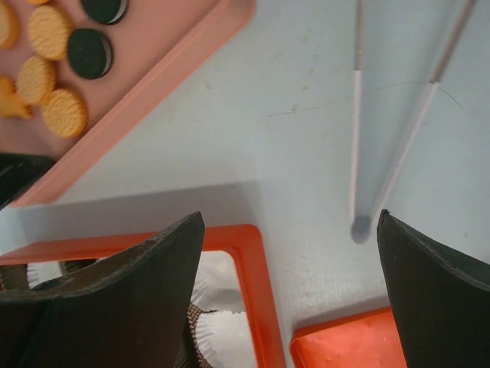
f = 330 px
### Does the black cookie seen at (88,44) fall outside a 6.8 inches radius around the gripper's fingertips? (yes/no)
Yes.

### In comparison with the orange cookie seen at (66,109), is the pink tray seen at (169,34) positioned left or right in the photo?
Right.

### Picture-wise, does getting the pink tray seen at (169,34) to the orange cookie seen at (66,109) require moving it down or up?
Down.

